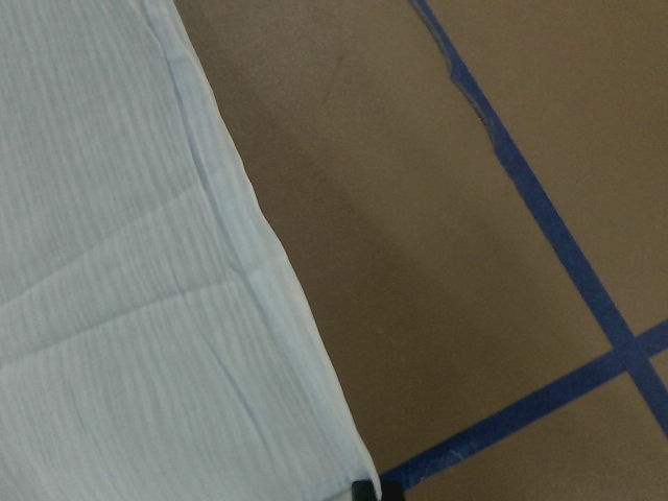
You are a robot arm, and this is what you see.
<question>How distant is the surface at column 401, row 164 from the surface at column 449, row 355? I need it in centimetres. Round it. Reply in plain English.</question>
<answer>About 9 cm.</answer>
<question>What's the camera depth reading for the surface at column 262, row 275? I need it in centimetres. Round it. Reply in plain English.</question>
<answer>Estimated at 21 cm.</answer>
<question>From the camera, how far is the surface at column 468, row 466? I need it in centimetres. Round it. Reply in plain English.</question>
<answer>It's 20 cm away.</answer>
<question>i need the depth for the surface at column 415, row 395
I need it in centimetres. Round it. Reply in plain English.</question>
<answer>Somewhere near 20 cm.</answer>
<question>Say the depth of the surface at column 449, row 355. I need it in centimetres. Round it. Reply in plain English.</question>
<answer>The depth is 21 cm.</answer>
<question>Between the surface at column 262, row 275 and the surface at column 405, row 243, how far is it? I need it in centimetres. Round it. Reply in plain English.</question>
<answer>roughly 6 cm</answer>
<question>How far into the scene is the surface at column 521, row 398, counting from the camera? I need it in centimetres. Round it. Reply in plain English.</question>
<answer>The depth is 20 cm.</answer>
<question>Please tell me the depth of the surface at column 405, row 243 as seen from the camera. I need it in centimetres. Round it. Reply in plain English.</question>
<answer>It's about 21 cm away.</answer>
